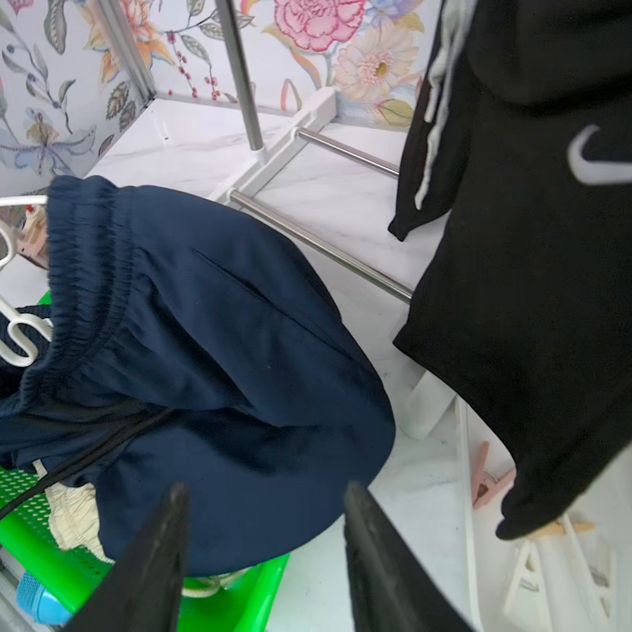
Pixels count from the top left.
(1) By how much should the gripper move forward to bring its tips level with the navy shorts at [208, 338], in cm? Round it.
Solution: 11 cm
(2) Tell me the sideways offset of the navy shorts at [208, 338] relative to the end effector. Report lengths in cm. Round it.
Solution: Left 3 cm
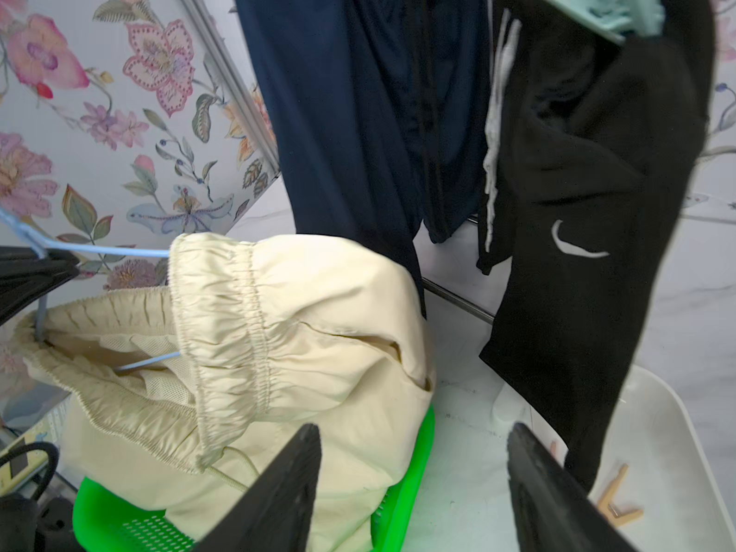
(3) By how much should the gripper move forward to bring its tips level with the white tray at [676, 422], in cm? Round it.
Solution: 17 cm
(4) Tell me the sideways offset of the white tray at [676, 422] relative to the end effector. Report lengths in cm. Round it.
Solution: Right 29 cm
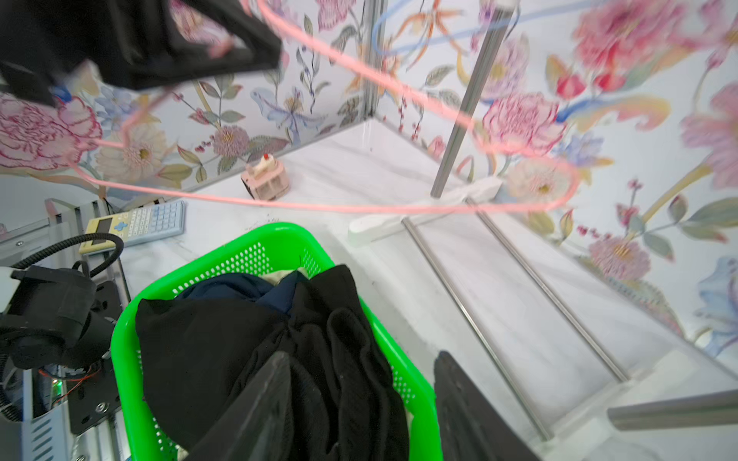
(5) By how much should the gripper move forward to bring its tips level with the green basket at [224, 256], in cm? Round it.
Solution: 26 cm
(6) Tell me the sideways offset of the green basket at [224, 256] relative to the end effector. Report lengths in cm. Round it.
Solution: Left 20 cm
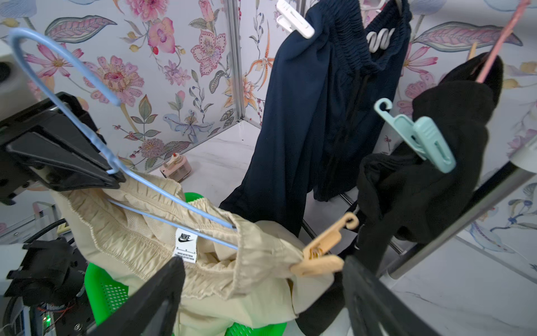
(7) By how much should the gripper move forward to bring its tips level with the beige shorts at [139, 241], in cm? Round it.
Solution: 12 cm
(8) Tell me the sideways offset of the beige shorts at [139, 241] relative to the end effector. Report lengths in cm. Round it.
Solution: Left 17 cm
